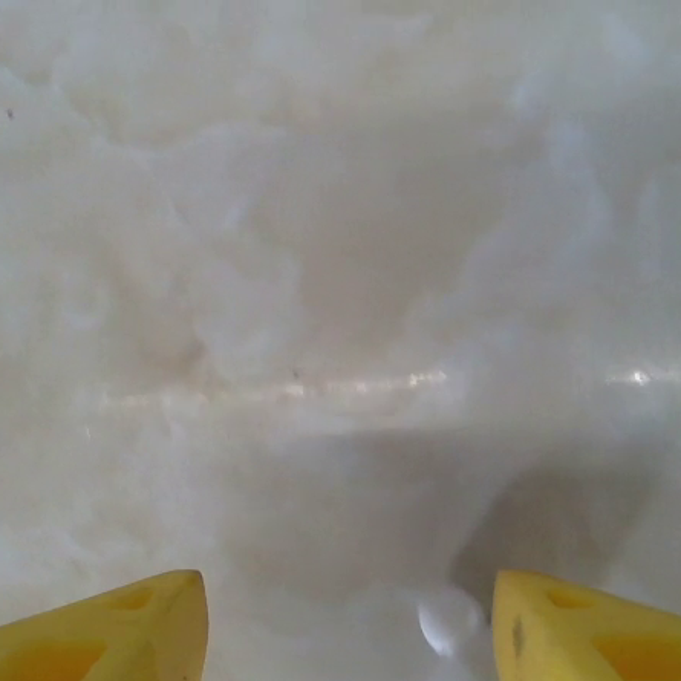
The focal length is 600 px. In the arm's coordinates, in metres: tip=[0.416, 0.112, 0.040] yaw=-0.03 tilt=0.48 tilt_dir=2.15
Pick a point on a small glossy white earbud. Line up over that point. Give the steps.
Small glossy white earbud: pixel (453, 661)
Going straight down, the gripper lands at: (390, 538)
Gap right in the image ≈ 0.013 m
Gap up in the image ≈ -0.025 m
Image right, in the arm's axes = (cos(yaw), sin(yaw)) = (cos(-0.03), sin(-0.03)) = (1.000, -0.030)
Image up, in the arm's axes = (-sin(yaw), cos(yaw)) = (0.030, 1.000)
Move = gap right · image right + gap up · image up = 0.013 · (1.000, -0.030) + (-0.025) · (0.030, 1.000) = (0.012, -0.025) m
New position = tip + move = (0.416, 0.112) + (0.012, -0.025) = (0.428, 0.087) m
Distance to move = √(0.012² + (-0.025)²) = 0.028 m
Lined up to begin with (within 0.02 m)? 0.028 ≥ 0.02, so no
